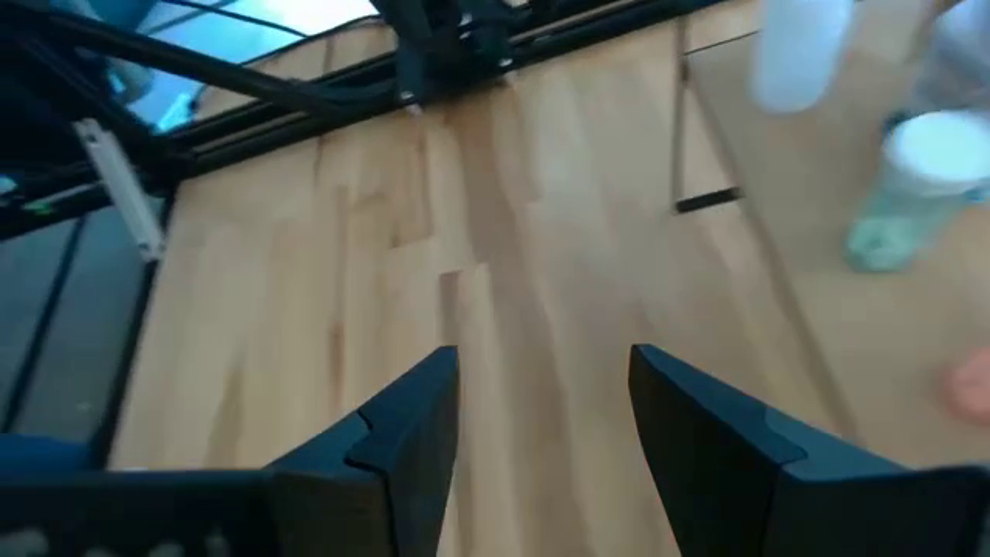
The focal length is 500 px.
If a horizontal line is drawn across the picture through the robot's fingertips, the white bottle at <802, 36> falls above it.
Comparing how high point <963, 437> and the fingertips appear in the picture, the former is lower.
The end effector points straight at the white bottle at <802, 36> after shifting 111 millimeters right and 77 millimeters up.
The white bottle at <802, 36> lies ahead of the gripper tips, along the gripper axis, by 130 millimeters.
